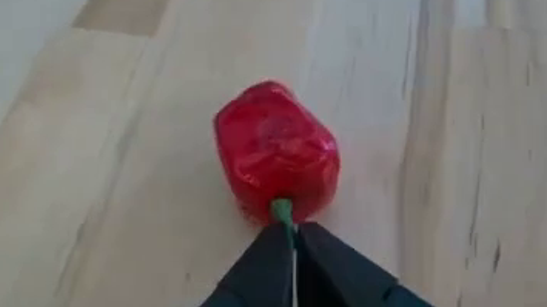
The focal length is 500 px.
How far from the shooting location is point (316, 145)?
4.60 inches

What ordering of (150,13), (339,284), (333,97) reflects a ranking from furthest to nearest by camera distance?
1. (150,13)
2. (333,97)
3. (339,284)

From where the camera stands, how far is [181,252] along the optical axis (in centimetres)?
12.6

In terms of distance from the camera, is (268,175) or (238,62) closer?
(268,175)

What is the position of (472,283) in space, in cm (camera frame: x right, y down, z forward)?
(4.6, 3.0, 11.9)

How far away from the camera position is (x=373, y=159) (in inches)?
5.32

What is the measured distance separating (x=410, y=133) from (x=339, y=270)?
2.71 inches

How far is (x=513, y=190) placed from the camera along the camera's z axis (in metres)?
0.13

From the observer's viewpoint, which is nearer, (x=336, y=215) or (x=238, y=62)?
(x=336, y=215)

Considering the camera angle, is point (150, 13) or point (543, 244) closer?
point (543, 244)

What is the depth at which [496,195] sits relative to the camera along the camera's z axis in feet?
0.42

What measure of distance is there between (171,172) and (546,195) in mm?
97

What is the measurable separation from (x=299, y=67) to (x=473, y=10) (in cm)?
5.7

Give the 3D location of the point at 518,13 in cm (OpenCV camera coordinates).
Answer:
(7.4, -4.2, 15.5)

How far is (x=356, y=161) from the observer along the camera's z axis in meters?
0.14

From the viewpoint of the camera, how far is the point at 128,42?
16.0 cm

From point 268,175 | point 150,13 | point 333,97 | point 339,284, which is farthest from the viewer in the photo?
point 150,13

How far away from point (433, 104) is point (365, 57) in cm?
2.4

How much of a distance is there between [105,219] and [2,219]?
30 millimetres

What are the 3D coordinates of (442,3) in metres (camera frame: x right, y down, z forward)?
(0.053, -0.046, 0.158)

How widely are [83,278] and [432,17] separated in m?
0.12

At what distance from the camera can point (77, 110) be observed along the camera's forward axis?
0.489 feet

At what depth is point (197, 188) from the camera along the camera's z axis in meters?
0.13
